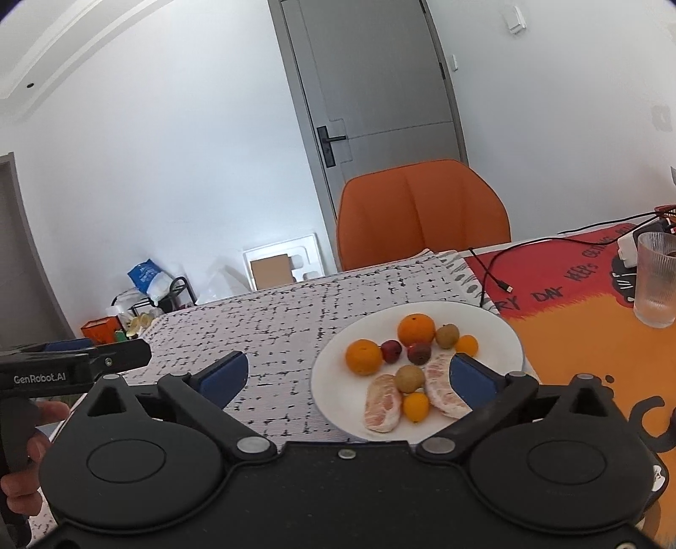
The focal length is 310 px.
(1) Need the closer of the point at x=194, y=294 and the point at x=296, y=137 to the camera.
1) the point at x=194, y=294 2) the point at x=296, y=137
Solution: 2
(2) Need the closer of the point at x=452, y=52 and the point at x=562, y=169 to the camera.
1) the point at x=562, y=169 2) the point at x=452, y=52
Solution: 1
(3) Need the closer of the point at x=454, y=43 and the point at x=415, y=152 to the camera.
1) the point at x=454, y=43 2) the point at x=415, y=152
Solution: 1
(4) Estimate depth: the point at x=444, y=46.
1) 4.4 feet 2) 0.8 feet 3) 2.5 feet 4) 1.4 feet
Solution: 1
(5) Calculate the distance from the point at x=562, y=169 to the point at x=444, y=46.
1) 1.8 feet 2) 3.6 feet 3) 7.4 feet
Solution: 2
